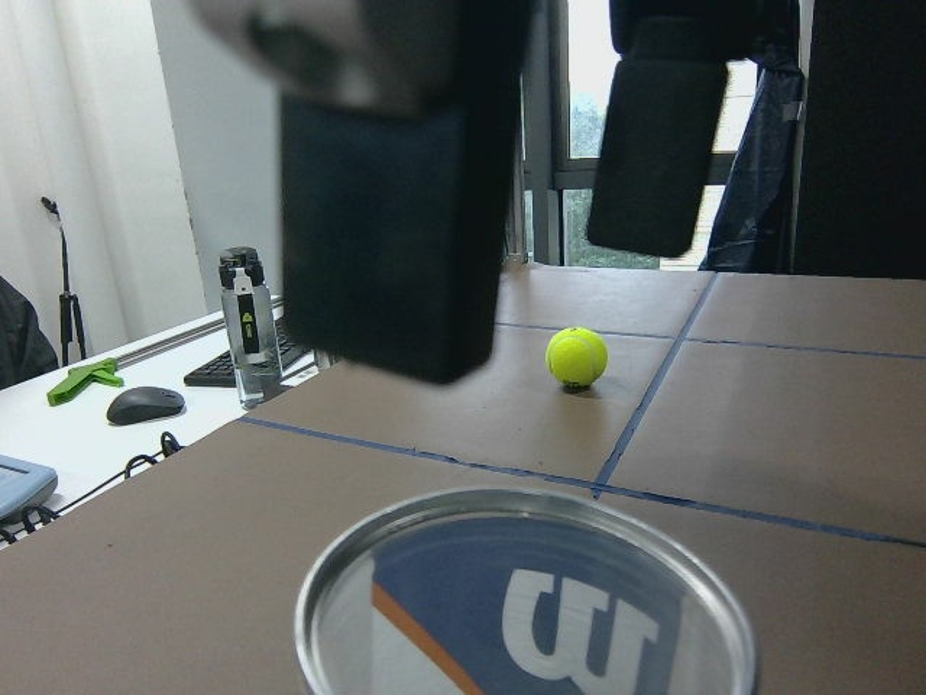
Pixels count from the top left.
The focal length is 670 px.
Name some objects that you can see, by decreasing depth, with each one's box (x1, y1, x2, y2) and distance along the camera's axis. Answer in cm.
- green clamp: [46, 358, 124, 407], 117.5 cm
- black keyboard: [184, 319, 310, 388], 114.7 cm
- black computer mouse: [107, 387, 185, 426], 99.9 cm
- clear water bottle: [218, 246, 282, 410], 95.9 cm
- grey plastic device: [0, 455, 58, 520], 76.4 cm
- yellow tennis ball: [545, 327, 608, 388], 72.7 cm

